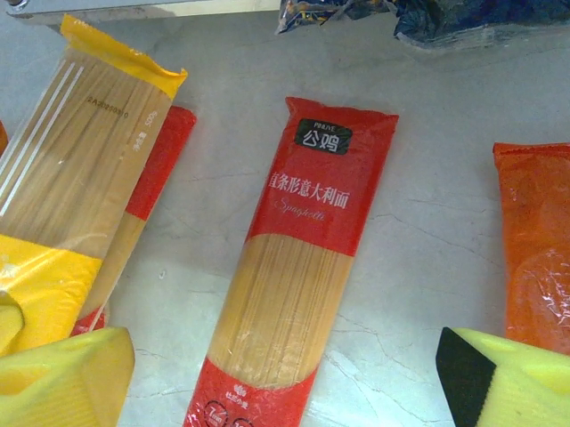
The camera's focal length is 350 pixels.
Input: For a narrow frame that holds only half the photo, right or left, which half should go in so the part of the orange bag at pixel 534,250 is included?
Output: right
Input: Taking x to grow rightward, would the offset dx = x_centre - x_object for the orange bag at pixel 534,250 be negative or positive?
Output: negative
